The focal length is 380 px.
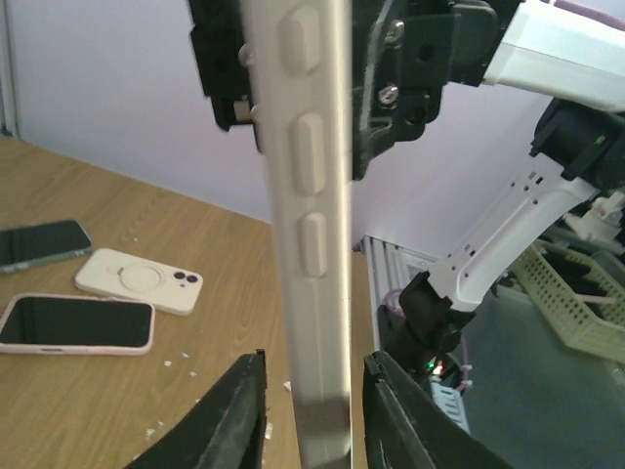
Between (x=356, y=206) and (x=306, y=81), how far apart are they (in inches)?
29.38

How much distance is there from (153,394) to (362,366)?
0.275 meters

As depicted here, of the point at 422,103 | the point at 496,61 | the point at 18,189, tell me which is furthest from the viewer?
the point at 18,189

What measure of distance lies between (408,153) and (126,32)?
52.7 centimetres

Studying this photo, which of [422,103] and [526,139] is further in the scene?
[526,139]

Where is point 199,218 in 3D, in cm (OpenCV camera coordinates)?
(-19.7, -3.6, 67.8)

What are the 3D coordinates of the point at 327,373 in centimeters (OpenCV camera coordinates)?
(0.3, 2.4, 6.8)

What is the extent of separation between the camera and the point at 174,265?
56.9 centimetres

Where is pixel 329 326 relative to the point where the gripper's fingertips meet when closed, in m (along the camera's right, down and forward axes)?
(0.002, -0.020, -0.032)

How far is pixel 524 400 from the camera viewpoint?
59.7cm

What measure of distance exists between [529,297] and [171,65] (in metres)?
0.864

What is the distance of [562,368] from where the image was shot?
27.37 inches

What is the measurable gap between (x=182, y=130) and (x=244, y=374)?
0.711 metres

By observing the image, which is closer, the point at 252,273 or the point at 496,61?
the point at 496,61

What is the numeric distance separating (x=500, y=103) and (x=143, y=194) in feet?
2.103

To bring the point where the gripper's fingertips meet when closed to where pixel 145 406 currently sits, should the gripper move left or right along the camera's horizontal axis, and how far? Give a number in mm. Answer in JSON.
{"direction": "left", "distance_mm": 174}

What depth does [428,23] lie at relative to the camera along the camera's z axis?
148mm

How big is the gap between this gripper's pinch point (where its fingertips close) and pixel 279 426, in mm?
381

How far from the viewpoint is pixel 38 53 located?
649mm

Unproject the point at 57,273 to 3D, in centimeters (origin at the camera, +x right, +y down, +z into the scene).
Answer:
(-32.6, 4.4, 48.7)

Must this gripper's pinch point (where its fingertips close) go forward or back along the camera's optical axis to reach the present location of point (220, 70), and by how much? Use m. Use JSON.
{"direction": "forward", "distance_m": 0.061}

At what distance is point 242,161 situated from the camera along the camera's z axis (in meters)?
0.741

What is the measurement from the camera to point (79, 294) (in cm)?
47.4

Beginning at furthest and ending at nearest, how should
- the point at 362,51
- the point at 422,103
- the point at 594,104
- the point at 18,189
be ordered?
the point at 18,189, the point at 594,104, the point at 422,103, the point at 362,51

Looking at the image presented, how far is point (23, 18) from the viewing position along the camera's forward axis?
0.620 m

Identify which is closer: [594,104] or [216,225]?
[594,104]

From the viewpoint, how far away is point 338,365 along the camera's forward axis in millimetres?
68
